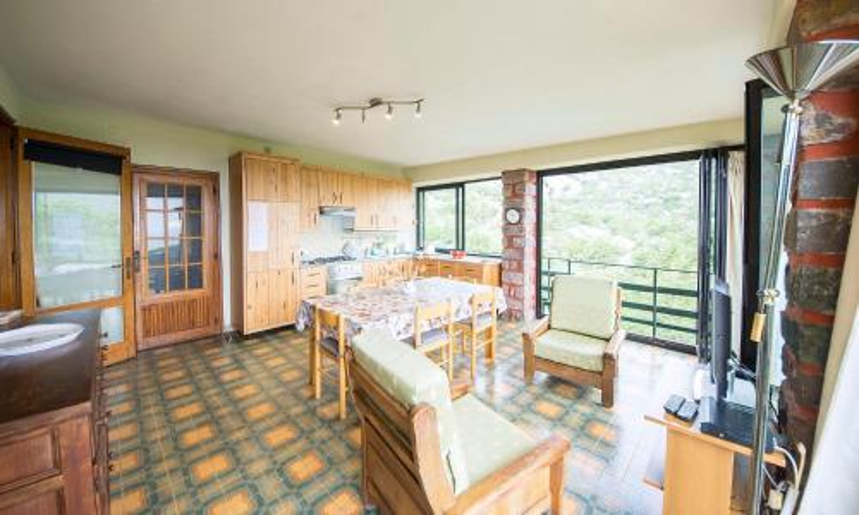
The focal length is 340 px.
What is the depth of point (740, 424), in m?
1.375
